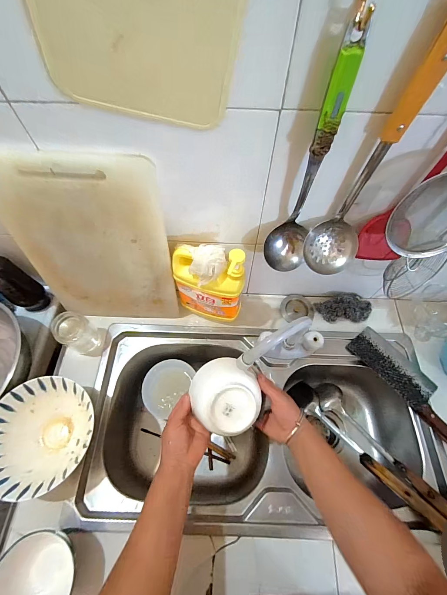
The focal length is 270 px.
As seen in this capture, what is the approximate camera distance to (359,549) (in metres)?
0.33

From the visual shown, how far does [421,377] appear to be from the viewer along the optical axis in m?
0.60

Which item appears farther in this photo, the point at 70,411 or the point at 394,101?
the point at 70,411

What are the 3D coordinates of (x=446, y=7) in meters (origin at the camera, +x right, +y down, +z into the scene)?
(0.195, -0.255, 0.233)

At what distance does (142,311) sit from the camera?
670 mm

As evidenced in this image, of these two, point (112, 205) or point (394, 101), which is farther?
point (112, 205)

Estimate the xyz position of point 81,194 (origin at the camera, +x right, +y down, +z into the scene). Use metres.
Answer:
(-0.220, -0.159, 0.413)

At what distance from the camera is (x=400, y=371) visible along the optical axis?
1.977 feet

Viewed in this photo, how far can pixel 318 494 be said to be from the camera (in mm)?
384

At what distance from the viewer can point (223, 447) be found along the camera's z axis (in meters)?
0.70

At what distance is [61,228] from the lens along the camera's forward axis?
18.51 inches

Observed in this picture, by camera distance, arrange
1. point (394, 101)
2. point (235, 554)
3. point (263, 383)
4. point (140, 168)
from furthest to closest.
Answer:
point (235, 554)
point (263, 383)
point (140, 168)
point (394, 101)

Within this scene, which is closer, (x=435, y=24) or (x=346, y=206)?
(x=435, y=24)

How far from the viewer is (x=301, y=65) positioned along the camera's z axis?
0.924 feet

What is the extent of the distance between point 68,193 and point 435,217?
60.5 cm

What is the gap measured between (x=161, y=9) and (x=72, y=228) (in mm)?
340

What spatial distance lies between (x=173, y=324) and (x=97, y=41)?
0.54 m

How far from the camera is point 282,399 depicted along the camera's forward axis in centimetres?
46.4

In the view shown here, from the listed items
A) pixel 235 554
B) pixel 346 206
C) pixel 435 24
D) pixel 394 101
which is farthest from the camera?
pixel 235 554

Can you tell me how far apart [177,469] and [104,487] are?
24.9 centimetres

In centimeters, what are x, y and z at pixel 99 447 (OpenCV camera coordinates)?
(-26.2, 31.9, 56.5)

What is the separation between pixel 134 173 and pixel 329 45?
0.27 metres

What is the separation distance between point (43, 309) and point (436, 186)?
2.879 ft
